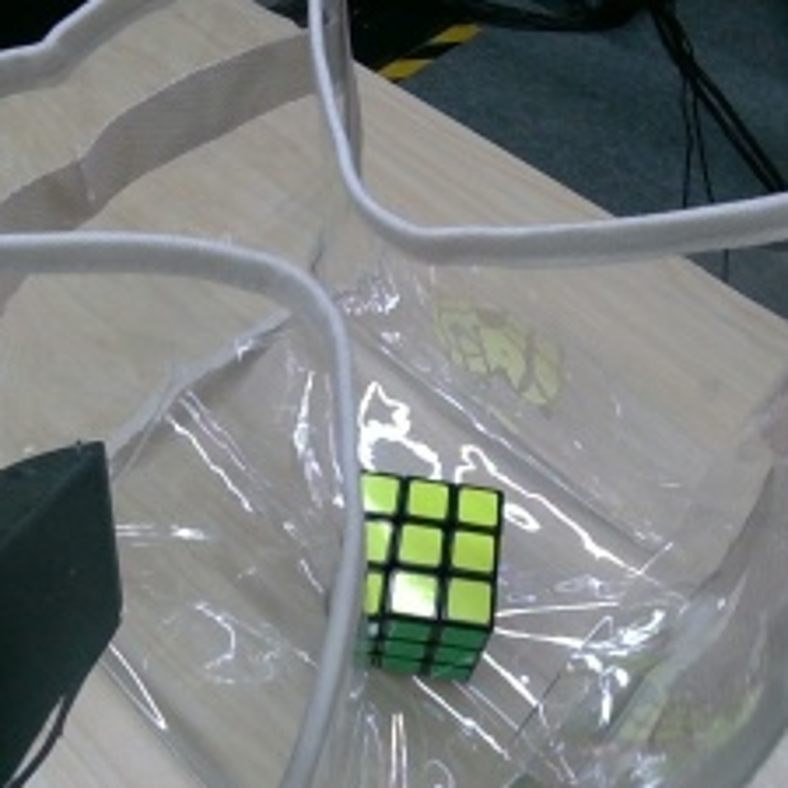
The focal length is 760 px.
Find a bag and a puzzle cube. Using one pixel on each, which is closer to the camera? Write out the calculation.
Bag: pixel (99, 257), depth ≈ 15.7 cm
Puzzle cube: pixel (432, 516), depth ≈ 27.5 cm
Depths: 15.7 < 27.5
Closer: bag
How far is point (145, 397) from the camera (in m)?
0.370
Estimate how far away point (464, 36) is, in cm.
159.0
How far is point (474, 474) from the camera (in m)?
0.350
